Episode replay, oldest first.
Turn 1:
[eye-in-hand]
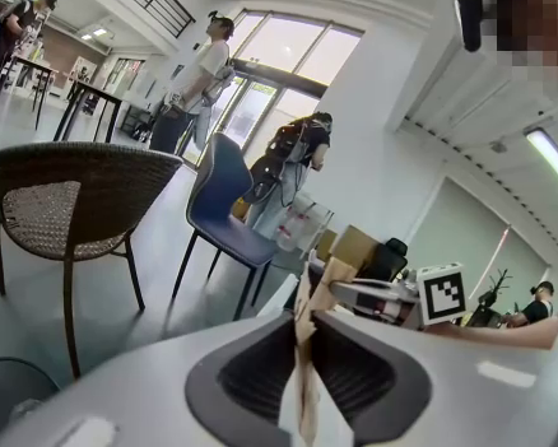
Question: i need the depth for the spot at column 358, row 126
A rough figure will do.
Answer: 2.7 m

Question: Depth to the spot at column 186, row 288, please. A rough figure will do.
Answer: 1.0 m

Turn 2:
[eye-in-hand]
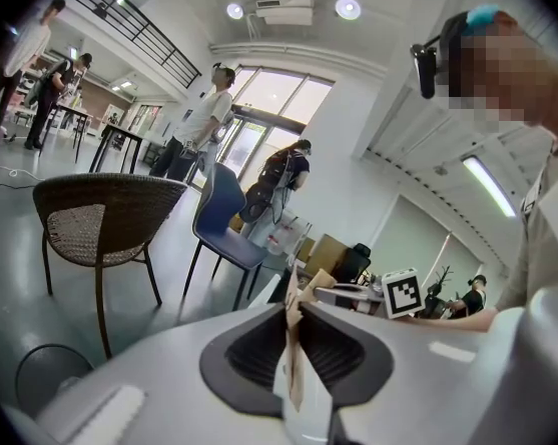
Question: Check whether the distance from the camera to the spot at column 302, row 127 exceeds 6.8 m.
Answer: nope

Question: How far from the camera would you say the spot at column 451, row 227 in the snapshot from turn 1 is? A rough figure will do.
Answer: 2.4 m

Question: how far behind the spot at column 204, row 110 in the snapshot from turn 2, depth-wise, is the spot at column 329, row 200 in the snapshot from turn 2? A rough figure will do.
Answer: 1.6 m

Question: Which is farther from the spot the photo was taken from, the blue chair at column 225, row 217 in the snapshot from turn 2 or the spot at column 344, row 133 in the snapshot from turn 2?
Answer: the spot at column 344, row 133 in the snapshot from turn 2

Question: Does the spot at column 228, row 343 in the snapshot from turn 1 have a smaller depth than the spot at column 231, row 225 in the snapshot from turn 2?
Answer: yep

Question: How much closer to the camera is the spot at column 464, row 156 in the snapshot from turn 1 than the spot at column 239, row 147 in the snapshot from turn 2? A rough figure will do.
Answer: 1.5 m

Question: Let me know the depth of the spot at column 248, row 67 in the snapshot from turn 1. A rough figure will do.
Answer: 3.4 m

